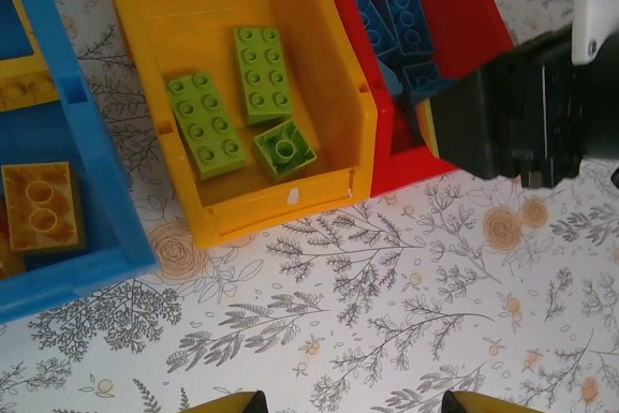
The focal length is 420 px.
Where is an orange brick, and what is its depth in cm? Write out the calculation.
Pixel: (41, 207)
Edges: (39, 163), (48, 251)
Apparent size = sqrt((48 - 39)**2 + (251 - 163)**2) = 88 px
Physical size ~ 4.9 cm
Depth = focal length * physical size / apparent size = 420 * 4.9 / 88 = 23.4 cm
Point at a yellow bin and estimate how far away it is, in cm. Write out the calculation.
Pixel: (279, 210)
Edges: (155, 127), (357, 62)
Apparent size = sqrt((357 - 155)**2 + (127 - 62)**2) = 212 px
Physical size ~ 12.0 cm
Depth = focal length * physical size / apparent size = 420 * 12.0 / 212 = 23.8 cm
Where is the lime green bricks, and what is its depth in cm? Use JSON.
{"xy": [264, 73], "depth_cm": 28.6}
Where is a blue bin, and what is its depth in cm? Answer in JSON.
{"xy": [97, 181], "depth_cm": 16.7}
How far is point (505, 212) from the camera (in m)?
0.364
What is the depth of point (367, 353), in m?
0.304
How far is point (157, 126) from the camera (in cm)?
20.4
